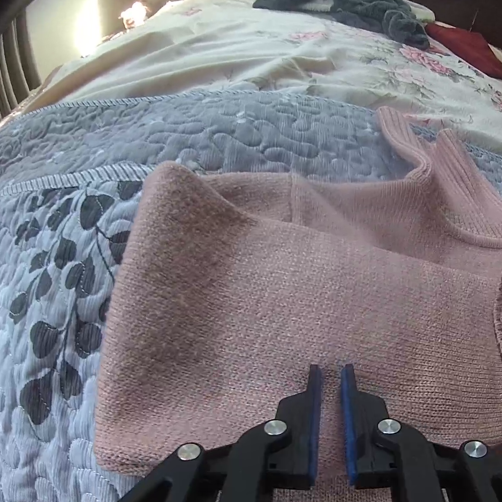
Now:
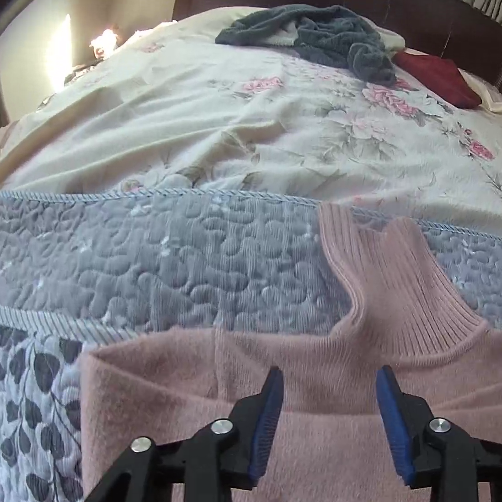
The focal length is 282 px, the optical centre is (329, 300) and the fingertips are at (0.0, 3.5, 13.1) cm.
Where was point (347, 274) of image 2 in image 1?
[411, 147]
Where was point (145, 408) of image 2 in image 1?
[213, 216]
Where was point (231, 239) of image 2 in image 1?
[302, 121]
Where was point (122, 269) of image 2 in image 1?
[197, 130]
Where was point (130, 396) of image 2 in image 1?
[201, 199]
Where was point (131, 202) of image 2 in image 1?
[200, 97]
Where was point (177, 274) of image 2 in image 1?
[252, 137]
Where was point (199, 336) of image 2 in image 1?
[276, 176]
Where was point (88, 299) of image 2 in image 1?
[157, 150]
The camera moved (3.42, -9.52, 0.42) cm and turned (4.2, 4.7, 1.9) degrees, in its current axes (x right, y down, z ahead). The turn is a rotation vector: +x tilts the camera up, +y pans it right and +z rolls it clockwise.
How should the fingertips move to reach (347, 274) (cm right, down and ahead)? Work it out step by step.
Match in image 1: (411, 147)
Lens distortion: too large to triangulate
Estimated depth ≈ 21.6 cm
Right of the camera = (x − centre x) × depth / focal length = (347 − 329) × 21.6 / 282 = 1.4 cm
Down from the camera = (y − centre y) × depth / focal length = (274 − 300) × 21.6 / 282 = -2.0 cm
From the fingertips = (right, down, depth) − fingertips = (1.4, -2.0, 21.6) − (0.0, 3.5, 13.1) = (1.4, -5.5, 8.5) cm
Between the fingers? no
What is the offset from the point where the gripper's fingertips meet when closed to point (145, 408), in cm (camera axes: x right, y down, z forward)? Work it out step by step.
Match in image 1: (213, 216)
Lens distortion: too large to triangulate
Estimated depth ≈ 12.8 cm
Right of the camera ≈ -10.6 cm
Down from the camera ≈ 6.2 cm
From the fingertips = (right, down, depth) − fingertips = (-10.6, 6.2, 12.8) − (0.0, 3.5, 13.1) = (-10.6, 2.7, -0.3) cm
Between the fingers? no
